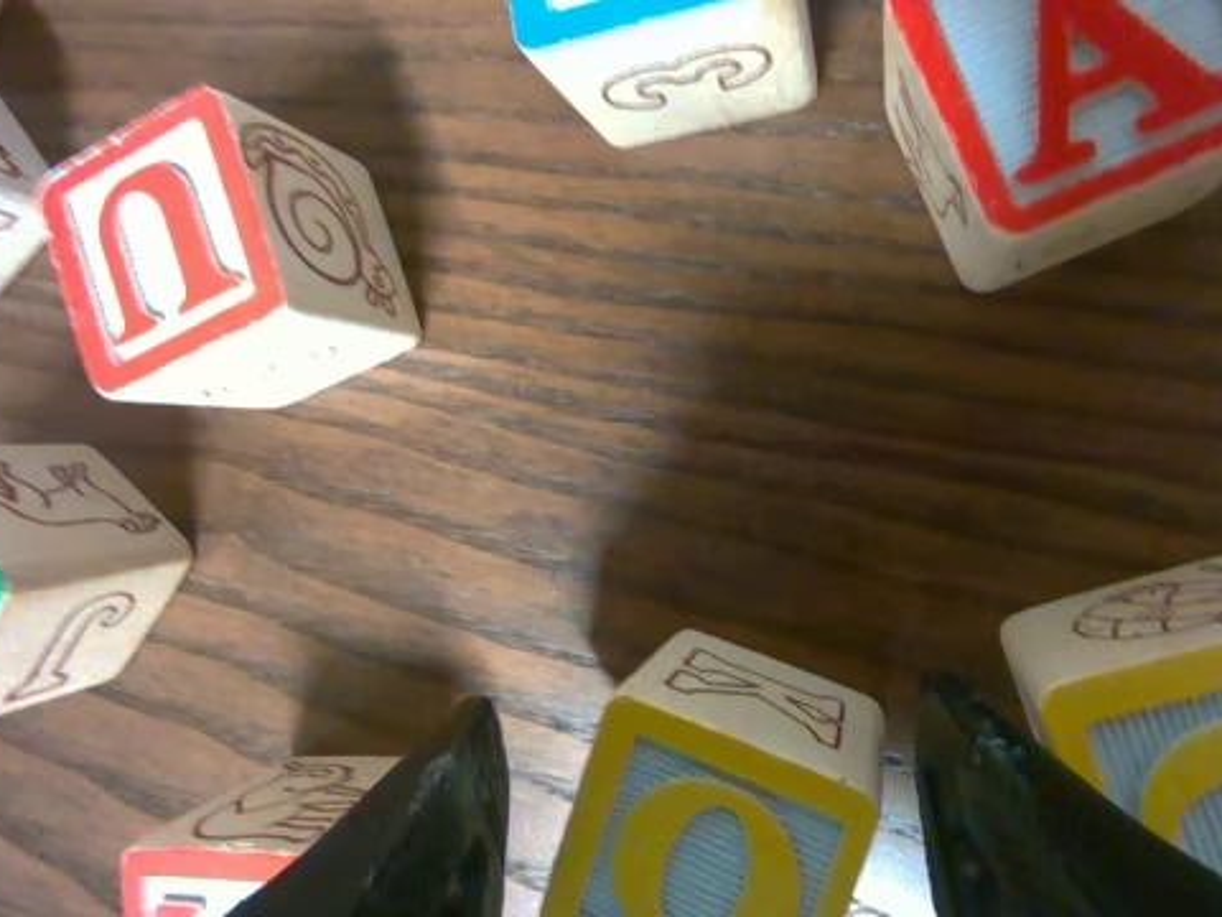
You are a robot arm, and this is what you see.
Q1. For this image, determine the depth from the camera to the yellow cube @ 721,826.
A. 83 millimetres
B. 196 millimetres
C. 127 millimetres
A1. A

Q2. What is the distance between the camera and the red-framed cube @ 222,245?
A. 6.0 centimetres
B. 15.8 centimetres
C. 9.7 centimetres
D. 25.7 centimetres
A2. C

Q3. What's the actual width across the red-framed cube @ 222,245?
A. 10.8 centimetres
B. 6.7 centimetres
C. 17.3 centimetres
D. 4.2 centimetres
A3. D

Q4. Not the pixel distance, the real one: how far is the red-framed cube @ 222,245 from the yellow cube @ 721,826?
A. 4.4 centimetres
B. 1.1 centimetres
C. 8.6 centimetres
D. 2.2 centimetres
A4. C

